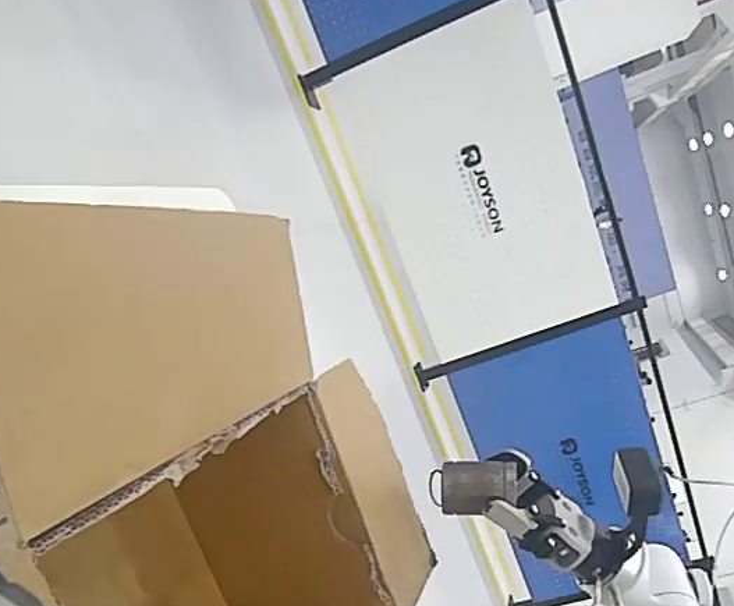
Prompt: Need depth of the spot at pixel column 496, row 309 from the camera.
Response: Somewhere near 316.3 cm.

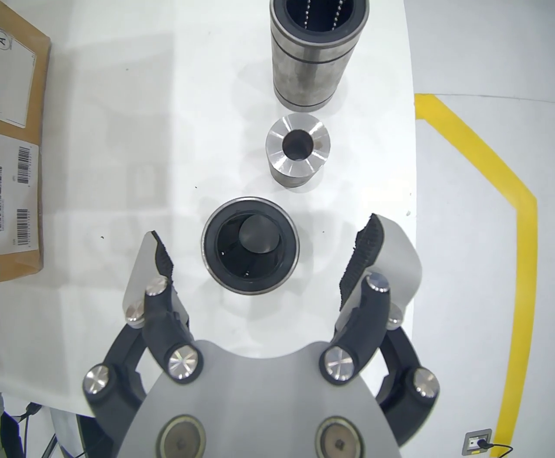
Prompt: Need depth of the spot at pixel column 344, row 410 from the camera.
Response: Somewhere near 4.9 cm.

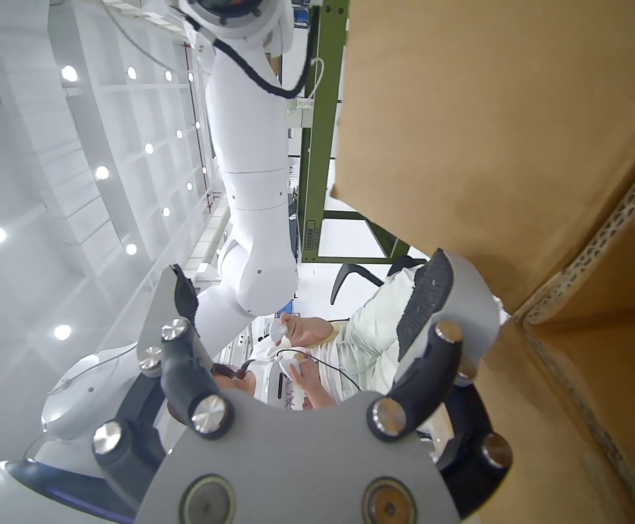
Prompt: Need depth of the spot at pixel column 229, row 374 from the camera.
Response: Somewhere near 76.7 cm.

